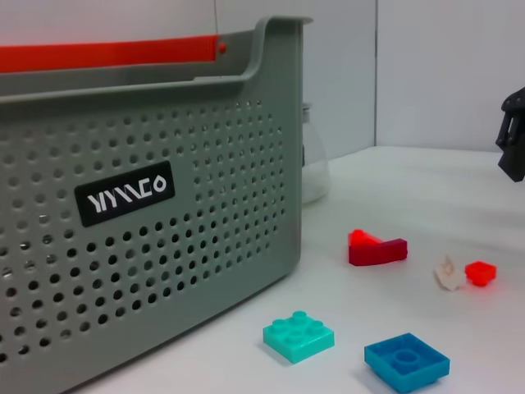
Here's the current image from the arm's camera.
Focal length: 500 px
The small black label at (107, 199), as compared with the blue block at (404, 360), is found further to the left in the image.
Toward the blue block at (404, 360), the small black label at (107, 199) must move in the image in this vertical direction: down.
